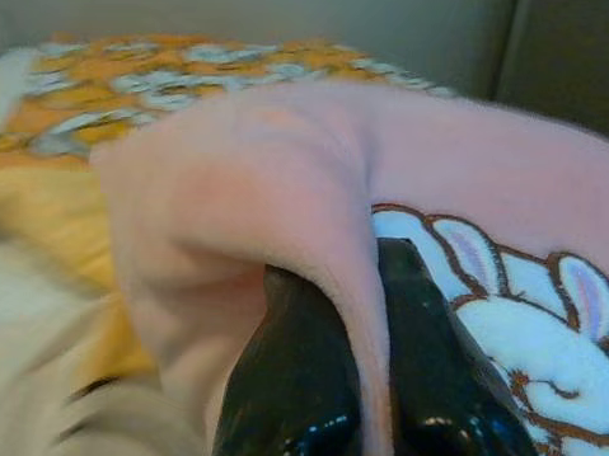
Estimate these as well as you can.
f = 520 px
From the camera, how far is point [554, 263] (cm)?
11.7
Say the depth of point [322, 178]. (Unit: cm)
9.3
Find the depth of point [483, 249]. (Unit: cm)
11.5
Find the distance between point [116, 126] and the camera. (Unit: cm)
76.6
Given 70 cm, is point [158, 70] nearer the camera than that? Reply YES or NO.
NO
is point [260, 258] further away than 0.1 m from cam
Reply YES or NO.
NO
